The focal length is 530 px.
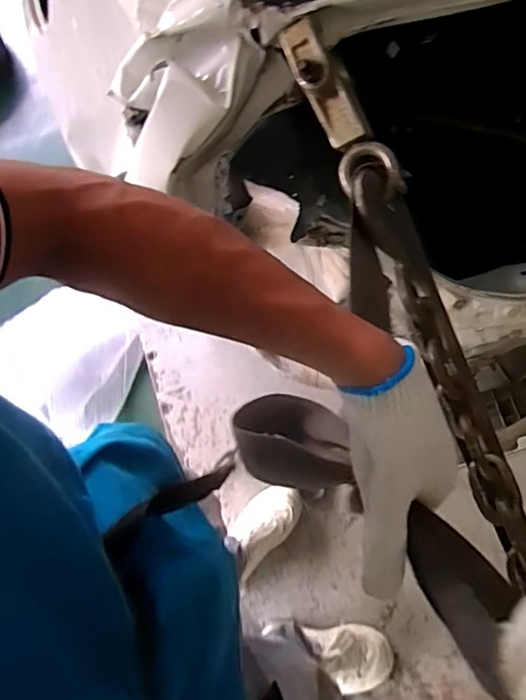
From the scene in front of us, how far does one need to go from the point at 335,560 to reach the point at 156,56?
1.155 m

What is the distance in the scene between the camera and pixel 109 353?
203.2 cm

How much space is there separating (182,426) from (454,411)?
1044mm

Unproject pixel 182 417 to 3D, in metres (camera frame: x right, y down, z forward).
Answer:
(-0.184, 0.138, 1.479)

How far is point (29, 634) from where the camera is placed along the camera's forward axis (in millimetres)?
321

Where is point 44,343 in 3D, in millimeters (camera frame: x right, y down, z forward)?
(-752, -72, 2137)

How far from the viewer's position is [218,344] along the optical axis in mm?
1555

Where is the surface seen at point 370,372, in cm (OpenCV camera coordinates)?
(6.8, 1.1, 33.7)

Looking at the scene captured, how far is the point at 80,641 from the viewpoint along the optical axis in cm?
35.4

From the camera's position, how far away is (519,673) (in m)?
0.254

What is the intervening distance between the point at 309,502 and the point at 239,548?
0.699ft

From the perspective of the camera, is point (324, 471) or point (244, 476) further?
point (244, 476)

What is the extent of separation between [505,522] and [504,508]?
0.010 metres

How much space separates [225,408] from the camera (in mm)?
1488

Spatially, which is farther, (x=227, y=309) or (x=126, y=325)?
(x=126, y=325)

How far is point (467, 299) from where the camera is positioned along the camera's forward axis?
731 millimetres

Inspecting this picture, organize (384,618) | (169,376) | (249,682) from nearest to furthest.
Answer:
1. (249,682)
2. (384,618)
3. (169,376)

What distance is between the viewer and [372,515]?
356 mm

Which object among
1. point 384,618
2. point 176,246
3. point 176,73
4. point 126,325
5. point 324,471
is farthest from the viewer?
point 126,325

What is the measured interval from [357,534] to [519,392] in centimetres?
51.9

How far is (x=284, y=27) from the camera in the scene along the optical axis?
47.8cm

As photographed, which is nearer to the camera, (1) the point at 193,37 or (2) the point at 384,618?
(1) the point at 193,37

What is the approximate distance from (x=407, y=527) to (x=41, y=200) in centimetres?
30.2
